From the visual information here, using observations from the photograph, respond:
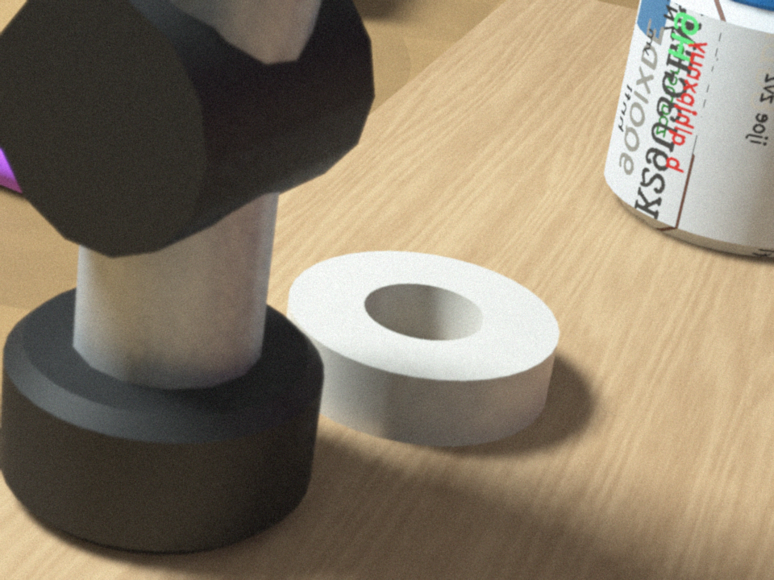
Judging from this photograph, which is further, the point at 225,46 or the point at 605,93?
the point at 605,93

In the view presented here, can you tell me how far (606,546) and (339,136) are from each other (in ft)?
0.375

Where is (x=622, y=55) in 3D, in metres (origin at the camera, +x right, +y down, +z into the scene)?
(0.104, -0.103, 0.717)

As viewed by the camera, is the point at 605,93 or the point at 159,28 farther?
the point at 605,93

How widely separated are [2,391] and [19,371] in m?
0.011

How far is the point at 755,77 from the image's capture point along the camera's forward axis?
505 mm

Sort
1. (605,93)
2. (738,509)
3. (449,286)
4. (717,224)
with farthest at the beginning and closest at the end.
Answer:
(605,93), (717,224), (449,286), (738,509)

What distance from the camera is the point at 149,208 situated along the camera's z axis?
12.25 inches

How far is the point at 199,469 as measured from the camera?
336 mm

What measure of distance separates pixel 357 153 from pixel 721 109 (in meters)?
0.130

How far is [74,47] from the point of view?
0.308m

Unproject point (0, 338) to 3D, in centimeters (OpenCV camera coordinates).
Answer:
(-10.1, 1.3, 42.5)

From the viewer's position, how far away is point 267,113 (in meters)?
0.314

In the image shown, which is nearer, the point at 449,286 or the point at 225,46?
the point at 225,46

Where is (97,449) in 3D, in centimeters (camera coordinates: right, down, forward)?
(-5.9, 3.3, 33.4)

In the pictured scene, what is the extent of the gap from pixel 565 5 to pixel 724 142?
0.907ft

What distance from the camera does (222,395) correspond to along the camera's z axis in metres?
0.344

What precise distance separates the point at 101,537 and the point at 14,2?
384mm

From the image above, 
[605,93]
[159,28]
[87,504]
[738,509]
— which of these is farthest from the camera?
[605,93]

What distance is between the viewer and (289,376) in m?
0.354

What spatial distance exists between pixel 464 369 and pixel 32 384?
111mm

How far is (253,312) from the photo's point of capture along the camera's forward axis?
1.140ft

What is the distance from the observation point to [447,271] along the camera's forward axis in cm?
45.0
